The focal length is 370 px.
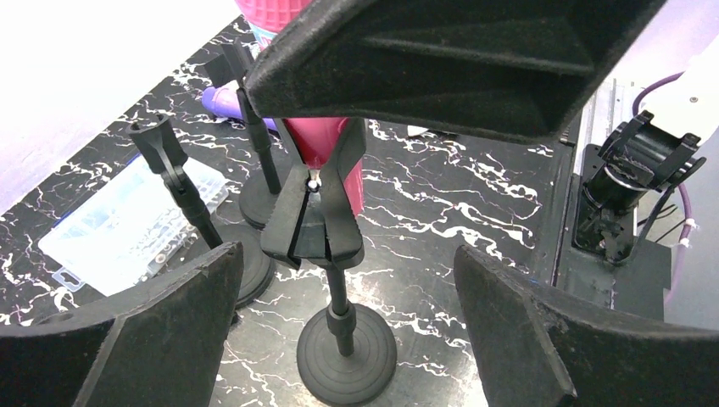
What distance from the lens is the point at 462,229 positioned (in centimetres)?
49.7

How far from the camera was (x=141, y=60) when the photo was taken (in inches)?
25.66

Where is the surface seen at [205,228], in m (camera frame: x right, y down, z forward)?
(-0.153, 0.022, 0.380)

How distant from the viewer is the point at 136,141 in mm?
314

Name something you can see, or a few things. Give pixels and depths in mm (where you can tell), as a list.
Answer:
- stand [346,360]: 391 mm
- clip [312,222]: 141 mm
- clear box [127,225]

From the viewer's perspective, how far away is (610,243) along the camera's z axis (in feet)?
1.525

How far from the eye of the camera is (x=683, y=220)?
0.490 m

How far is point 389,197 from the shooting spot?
0.528 meters

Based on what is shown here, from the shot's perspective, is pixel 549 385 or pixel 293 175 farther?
pixel 293 175

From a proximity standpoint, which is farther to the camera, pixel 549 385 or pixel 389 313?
pixel 389 313

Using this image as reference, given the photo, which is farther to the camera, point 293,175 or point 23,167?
point 23,167

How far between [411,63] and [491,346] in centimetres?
8.4

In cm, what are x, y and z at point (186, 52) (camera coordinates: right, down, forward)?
(-33.6, -31.2, 73.7)

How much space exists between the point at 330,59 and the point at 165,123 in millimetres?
286

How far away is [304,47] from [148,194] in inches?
20.90

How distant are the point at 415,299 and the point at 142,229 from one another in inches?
14.81

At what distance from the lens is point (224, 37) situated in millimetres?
778

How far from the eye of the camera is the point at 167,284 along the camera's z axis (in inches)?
3.80
